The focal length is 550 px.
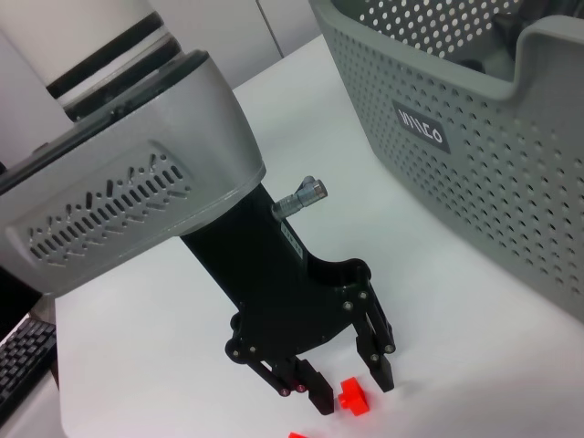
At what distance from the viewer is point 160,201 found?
0.641 feet

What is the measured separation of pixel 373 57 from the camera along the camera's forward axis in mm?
332

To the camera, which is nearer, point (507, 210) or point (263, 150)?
point (507, 210)

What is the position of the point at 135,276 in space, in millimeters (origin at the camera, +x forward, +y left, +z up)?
(516, 151, -51)

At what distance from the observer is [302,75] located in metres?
0.676

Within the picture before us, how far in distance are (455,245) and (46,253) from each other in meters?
0.269

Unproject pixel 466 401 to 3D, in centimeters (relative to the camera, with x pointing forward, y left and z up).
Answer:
(30.3, -9.2, -9.8)

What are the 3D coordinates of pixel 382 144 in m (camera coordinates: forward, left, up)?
(0.431, -0.066, 0.060)

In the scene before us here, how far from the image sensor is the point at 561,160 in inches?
8.97

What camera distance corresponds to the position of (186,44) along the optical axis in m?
0.715

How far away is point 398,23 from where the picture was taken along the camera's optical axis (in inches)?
18.82

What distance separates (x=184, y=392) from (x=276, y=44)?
51.4cm

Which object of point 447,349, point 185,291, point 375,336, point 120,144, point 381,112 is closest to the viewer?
point 120,144

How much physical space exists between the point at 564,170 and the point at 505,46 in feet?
1.030

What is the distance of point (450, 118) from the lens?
0.286m

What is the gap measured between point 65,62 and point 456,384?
25.4cm

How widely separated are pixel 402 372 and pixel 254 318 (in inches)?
4.72

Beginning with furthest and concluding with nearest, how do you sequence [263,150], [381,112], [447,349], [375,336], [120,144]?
1. [263,150]
2. [381,112]
3. [447,349]
4. [375,336]
5. [120,144]

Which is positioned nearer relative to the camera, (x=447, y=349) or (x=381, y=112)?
(x=447, y=349)

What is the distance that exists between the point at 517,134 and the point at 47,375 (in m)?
0.749

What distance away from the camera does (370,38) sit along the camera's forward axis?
312mm

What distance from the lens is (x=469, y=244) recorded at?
0.379 metres

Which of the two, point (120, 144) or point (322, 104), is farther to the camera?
point (322, 104)
